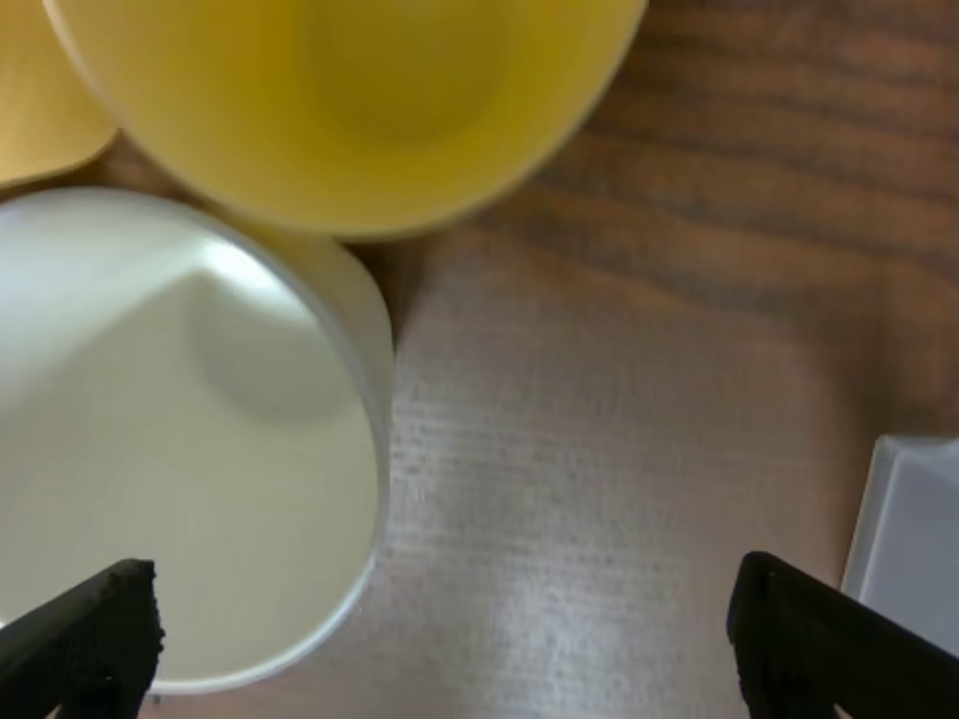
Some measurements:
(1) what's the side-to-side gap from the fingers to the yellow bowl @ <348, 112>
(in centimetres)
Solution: left: 1.9 centimetres
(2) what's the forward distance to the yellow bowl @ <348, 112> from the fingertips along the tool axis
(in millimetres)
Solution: 98 millimetres
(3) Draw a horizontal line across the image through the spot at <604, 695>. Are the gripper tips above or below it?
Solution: above
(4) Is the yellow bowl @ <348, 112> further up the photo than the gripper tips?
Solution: yes
